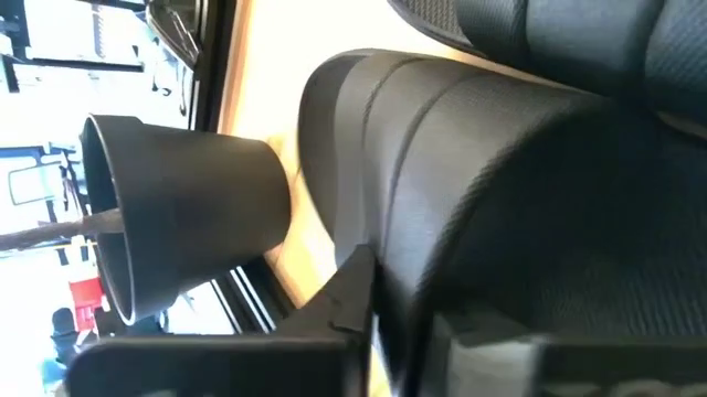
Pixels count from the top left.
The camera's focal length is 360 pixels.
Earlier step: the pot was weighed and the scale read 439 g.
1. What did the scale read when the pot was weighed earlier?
439 g
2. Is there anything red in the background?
Yes, there is something red in the bright background.
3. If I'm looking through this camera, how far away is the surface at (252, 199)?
approximately 0.193 metres
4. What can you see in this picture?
A sideways view shows a dark pot with a stem coming out of it, next to black padded, textured objects on a light wood-coloured surface, with a bright, cluttered background.
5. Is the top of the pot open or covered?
Open
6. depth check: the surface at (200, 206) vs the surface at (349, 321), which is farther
the surface at (200, 206)
